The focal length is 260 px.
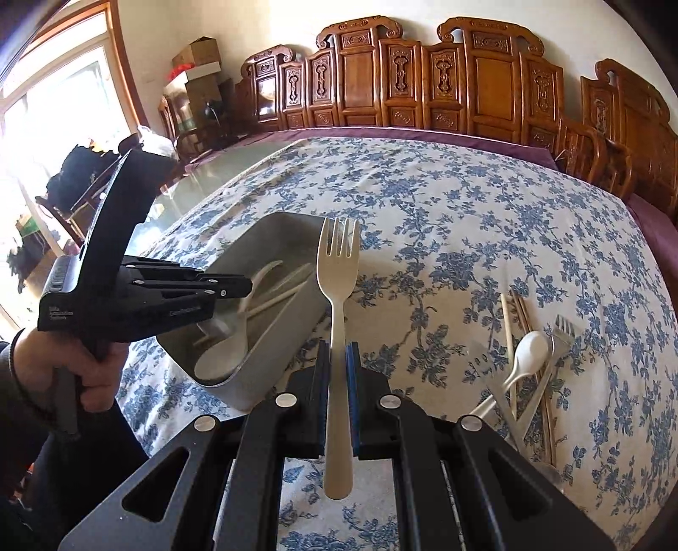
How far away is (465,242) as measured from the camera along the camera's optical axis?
29.9 cm

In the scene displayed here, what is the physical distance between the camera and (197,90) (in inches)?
51.95

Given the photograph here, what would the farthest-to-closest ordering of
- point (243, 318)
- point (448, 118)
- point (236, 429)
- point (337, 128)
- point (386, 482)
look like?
point (337, 128) → point (448, 118) → point (243, 318) → point (386, 482) → point (236, 429)

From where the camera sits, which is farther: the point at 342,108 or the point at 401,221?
the point at 342,108

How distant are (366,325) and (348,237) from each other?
0.334ft

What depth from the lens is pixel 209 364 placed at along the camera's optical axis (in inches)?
8.48

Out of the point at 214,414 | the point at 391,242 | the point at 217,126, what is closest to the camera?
the point at 214,414

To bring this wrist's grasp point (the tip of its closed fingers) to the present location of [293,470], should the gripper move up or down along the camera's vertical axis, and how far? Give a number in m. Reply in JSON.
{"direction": "down", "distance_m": 0.103}

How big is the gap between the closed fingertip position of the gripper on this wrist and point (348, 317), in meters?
0.12

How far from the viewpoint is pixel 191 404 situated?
0.21m

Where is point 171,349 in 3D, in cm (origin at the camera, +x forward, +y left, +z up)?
(21.7, 16.6, -6.4)

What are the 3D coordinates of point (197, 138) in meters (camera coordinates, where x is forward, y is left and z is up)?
(1.439, 0.992, 1.043)

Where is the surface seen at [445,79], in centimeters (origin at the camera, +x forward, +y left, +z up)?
(86.1, -51.0, 97.5)

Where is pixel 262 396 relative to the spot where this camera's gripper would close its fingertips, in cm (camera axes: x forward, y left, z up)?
(7.4, 6.5, -5.8)

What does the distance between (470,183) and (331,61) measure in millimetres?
1317

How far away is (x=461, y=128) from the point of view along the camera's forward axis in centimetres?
96.7

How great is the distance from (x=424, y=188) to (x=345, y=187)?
139 mm

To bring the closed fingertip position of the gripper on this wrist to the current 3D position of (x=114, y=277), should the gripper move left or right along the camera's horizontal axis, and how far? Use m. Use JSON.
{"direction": "left", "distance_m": 0.121}

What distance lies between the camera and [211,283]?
7.27 inches

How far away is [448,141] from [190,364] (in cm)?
112.5

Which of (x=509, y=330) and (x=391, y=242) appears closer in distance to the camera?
(x=509, y=330)

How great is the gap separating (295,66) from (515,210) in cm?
161.9

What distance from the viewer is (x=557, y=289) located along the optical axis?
222mm

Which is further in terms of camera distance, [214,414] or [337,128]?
[337,128]

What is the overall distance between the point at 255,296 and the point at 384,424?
0.24m

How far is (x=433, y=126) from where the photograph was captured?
40.96 inches

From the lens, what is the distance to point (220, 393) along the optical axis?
0.556 feet
